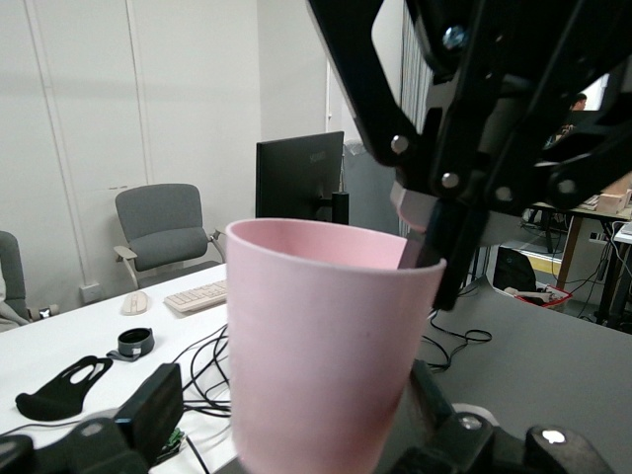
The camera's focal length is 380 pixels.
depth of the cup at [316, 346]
0.11 m.
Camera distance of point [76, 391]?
0.73 m.
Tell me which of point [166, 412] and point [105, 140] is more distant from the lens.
Point [105, 140].
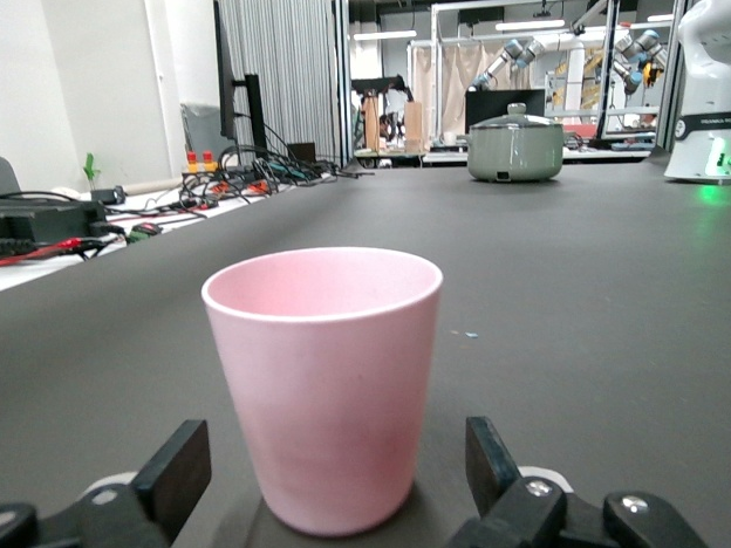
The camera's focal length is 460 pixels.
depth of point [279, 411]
0.13 m.
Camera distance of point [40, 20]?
2.51 m.
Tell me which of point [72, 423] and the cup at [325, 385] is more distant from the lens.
Point [72, 423].
